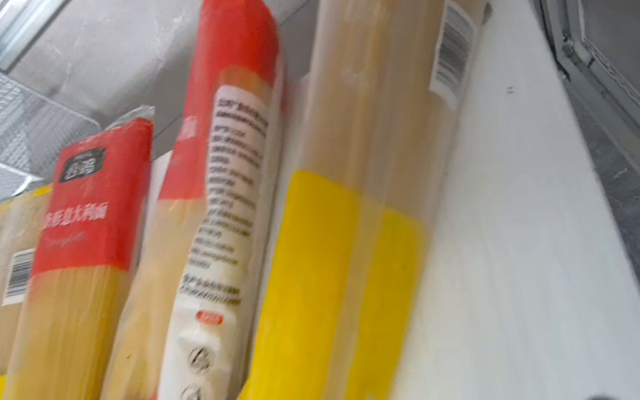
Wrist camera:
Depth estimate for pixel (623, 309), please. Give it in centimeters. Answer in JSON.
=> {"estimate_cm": 16.5}
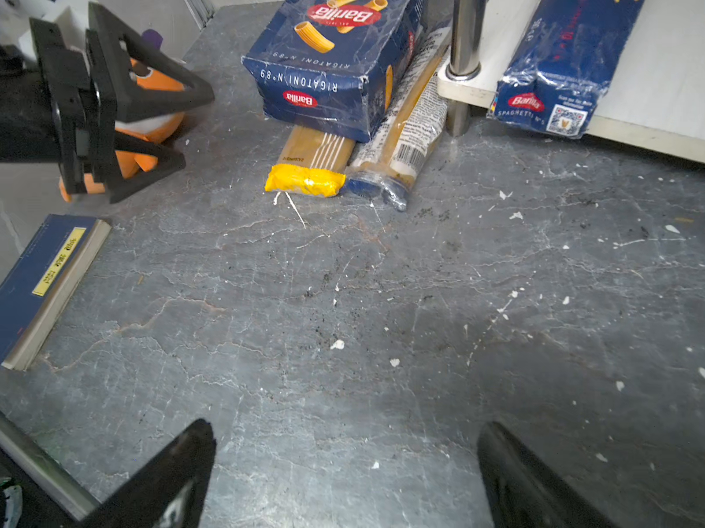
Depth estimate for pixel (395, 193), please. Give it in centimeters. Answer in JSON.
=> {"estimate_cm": 28.7}
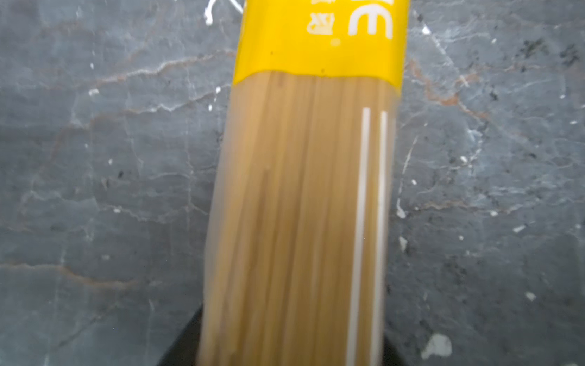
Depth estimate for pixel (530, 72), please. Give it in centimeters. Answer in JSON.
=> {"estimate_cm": 12.5}
